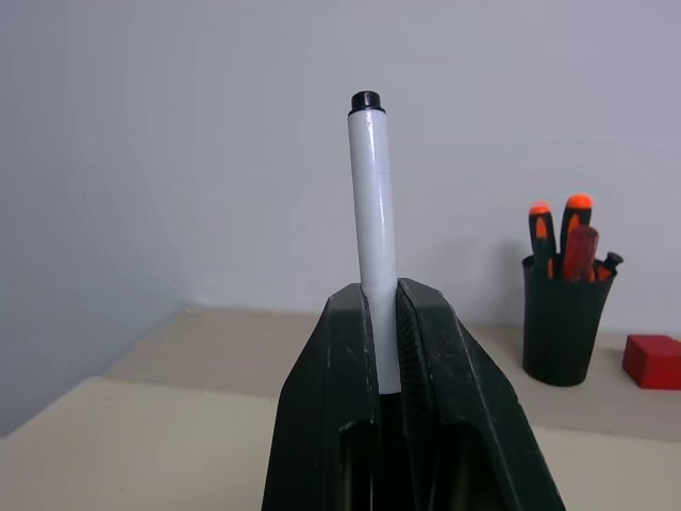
### i need the depth for point column 371, row 377
In mm, please. A rough figure will do.
64 mm.

### Let me check the distance from point column 574, row 389 to point column 425, row 380. In mm, please. A rough figure will do.
433 mm.

### What is the distance between the camera and point column 574, row 389? In mm, please. A rough figure will do.
416 mm.

### Let me check the distance from point column 371, row 377 to point column 524, row 373. In mm, please. A rough figure will do.
441 mm.

### Compare point column 524, row 373 with point column 425, row 380: which one is closer to the camera?
Point column 425, row 380.

### depth from camera for point column 551, row 230
In mm, please. A rough figure will do.
428 mm.

### Find the distance between point column 322, row 341 and the camera. In mm, please. A rough figure will do.
72 mm.

